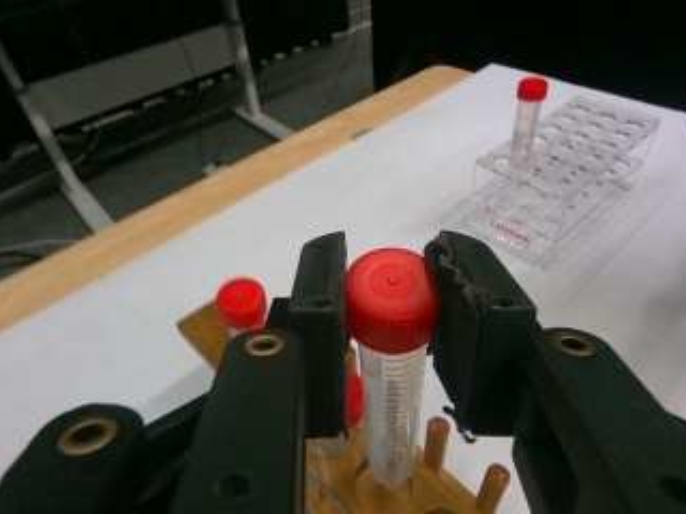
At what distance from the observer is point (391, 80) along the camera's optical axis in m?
1.620

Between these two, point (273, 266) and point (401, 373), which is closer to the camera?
point (401, 373)

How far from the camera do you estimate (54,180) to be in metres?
1.754

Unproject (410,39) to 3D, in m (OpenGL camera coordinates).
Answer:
(0.220, 0.707, -1.507)

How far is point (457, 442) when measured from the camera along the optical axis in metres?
0.277

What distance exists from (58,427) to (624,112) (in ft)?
1.570

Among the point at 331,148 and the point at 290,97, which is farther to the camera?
the point at 290,97

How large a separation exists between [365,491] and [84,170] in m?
1.953

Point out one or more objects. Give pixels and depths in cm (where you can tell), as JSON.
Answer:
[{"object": "clear tube", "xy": [393, 395]}, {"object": "wooden rack", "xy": [376, 487], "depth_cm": 18.0}]

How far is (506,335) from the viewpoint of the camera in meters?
0.074

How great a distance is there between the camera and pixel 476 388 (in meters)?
0.078

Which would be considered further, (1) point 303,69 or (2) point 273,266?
(1) point 303,69

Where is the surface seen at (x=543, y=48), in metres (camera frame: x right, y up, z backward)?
(0.482, 0.502, -1.108)

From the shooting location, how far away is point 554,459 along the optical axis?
0.071 m

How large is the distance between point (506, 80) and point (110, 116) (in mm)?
1914

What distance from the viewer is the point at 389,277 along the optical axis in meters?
0.097

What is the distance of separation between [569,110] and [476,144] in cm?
11.6

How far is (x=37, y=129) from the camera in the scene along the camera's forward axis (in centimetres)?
144.8
